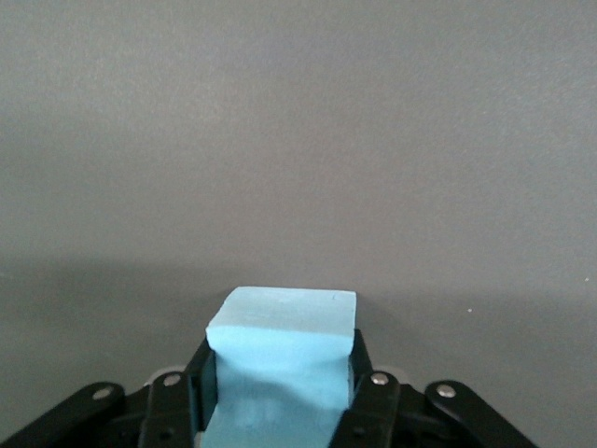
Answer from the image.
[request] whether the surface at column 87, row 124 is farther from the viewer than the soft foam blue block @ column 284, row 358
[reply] yep
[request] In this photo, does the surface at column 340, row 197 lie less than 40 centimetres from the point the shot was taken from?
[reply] yep
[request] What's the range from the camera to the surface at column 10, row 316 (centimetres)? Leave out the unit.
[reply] 19.7
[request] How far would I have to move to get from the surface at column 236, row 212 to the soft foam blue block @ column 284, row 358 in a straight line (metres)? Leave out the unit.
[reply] 0.080
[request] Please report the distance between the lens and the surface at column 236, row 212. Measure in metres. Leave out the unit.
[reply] 0.187
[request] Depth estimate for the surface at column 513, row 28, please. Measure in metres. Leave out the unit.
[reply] 0.173
